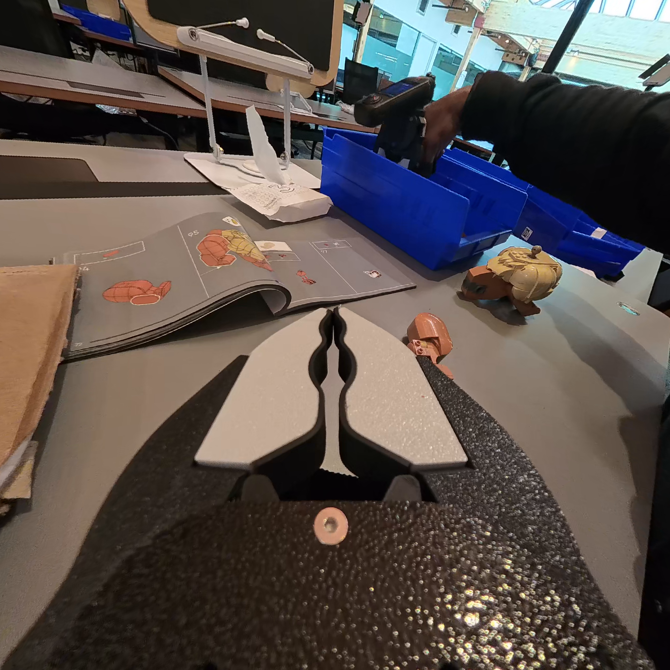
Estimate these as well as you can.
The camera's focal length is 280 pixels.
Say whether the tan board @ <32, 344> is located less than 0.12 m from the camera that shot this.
No.
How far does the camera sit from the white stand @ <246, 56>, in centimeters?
It's 43 cm away.
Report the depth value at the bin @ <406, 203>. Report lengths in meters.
Maybe 0.39 m.
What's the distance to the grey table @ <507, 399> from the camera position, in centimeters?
Somewhere near 26 cm.
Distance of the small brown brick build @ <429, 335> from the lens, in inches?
I'd say 10 in.
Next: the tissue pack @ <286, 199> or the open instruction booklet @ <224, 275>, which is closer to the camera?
The open instruction booklet is nearer.
